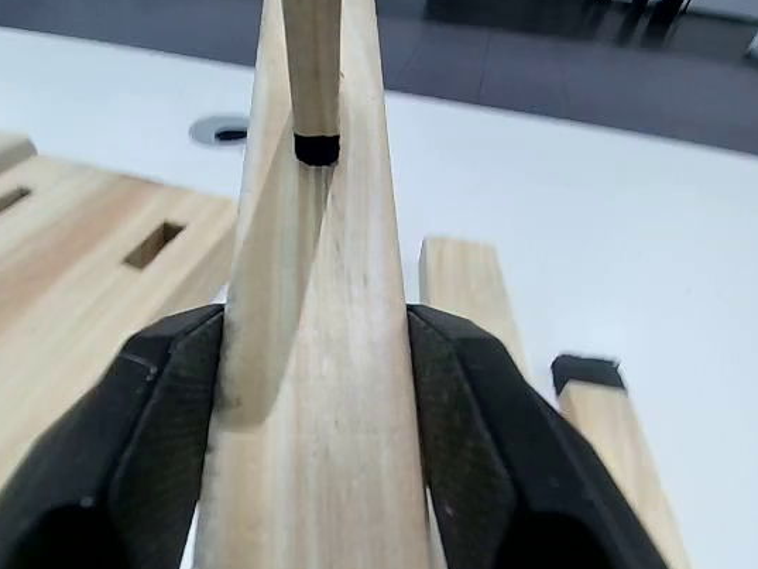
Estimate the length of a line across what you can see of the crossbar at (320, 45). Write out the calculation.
Physical size ≈ 1.1 cm
Endpoints: (287, 45), (339, 45)
Size in pixels = 339 − 287 = 52 px
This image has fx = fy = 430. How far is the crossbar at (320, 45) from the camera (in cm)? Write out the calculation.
Depth = focal length × physical size / size in pixels = 430 × 1.1 / 52 = 9.1 cm
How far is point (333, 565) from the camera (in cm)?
7.4
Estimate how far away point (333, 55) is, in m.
0.10
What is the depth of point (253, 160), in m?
0.12
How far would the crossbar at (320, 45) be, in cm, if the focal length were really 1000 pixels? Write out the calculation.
Depth = focal length × physical size / size in pixels = 1000 × 1.1 / 52 = 21.2 cm
